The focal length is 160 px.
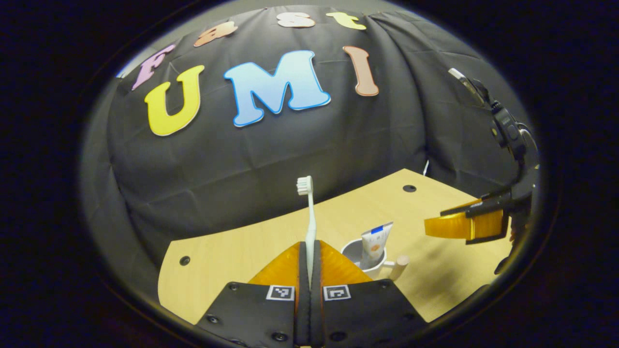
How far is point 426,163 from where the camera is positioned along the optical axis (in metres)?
0.847

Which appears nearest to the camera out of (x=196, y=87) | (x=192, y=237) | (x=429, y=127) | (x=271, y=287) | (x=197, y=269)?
(x=271, y=287)

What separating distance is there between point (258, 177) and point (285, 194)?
13.9cm

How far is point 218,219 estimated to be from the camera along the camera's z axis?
570 millimetres

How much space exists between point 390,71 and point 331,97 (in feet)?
1.586

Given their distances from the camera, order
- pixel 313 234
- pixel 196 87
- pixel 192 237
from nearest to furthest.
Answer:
pixel 313 234
pixel 196 87
pixel 192 237

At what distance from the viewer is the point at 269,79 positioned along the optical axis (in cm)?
50.0

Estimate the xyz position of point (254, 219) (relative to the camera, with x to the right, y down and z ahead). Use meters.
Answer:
(-0.240, 0.205, 0.624)

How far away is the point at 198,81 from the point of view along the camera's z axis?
41.5 centimetres

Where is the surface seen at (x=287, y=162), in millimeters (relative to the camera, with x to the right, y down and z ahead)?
(-87, -70, 626)

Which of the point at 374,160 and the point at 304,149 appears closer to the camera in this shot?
the point at 304,149

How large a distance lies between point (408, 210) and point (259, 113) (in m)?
0.673

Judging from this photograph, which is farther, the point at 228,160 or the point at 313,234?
the point at 228,160

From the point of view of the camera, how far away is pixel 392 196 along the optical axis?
511 mm

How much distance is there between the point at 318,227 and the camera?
45.3cm

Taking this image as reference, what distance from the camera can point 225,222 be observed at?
1.913ft

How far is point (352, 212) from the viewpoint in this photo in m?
0.489

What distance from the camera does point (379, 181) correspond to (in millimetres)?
647

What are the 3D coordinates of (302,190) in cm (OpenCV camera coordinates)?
(-0.8, 1.6, 17.4)

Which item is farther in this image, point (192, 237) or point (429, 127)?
point (429, 127)

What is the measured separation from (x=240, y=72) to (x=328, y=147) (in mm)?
549

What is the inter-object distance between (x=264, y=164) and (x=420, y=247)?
2.005 feet

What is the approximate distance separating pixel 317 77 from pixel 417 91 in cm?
69.9
